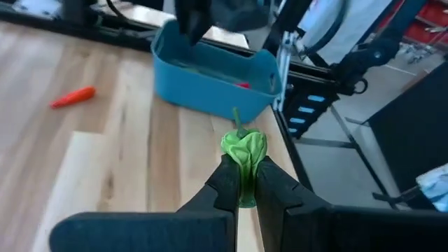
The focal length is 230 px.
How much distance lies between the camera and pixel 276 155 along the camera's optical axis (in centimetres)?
37.3

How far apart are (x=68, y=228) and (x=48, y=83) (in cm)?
36.3

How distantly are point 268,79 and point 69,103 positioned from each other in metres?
0.323

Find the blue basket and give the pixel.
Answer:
(209, 77)

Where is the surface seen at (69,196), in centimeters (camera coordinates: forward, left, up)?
(23.3, 16.1, -7.1)

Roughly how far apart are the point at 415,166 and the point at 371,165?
0.300 m

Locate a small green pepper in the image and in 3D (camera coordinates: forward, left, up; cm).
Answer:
(244, 146), at (10.2, -0.9, -0.8)

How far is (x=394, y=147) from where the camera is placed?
1.889 metres

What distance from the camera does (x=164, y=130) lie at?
329 mm

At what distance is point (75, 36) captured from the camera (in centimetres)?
39.1

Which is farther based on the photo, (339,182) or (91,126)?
(339,182)

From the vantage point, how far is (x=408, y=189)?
1.663 meters

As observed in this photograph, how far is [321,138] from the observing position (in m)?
1.922

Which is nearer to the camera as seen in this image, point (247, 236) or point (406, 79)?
point (247, 236)

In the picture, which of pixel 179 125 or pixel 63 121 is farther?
pixel 179 125

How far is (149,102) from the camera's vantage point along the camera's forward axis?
13.95 inches

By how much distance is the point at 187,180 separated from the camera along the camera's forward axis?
290 millimetres

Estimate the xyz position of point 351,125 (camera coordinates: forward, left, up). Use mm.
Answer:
(2229, -1248, 25)

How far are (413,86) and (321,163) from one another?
1036mm
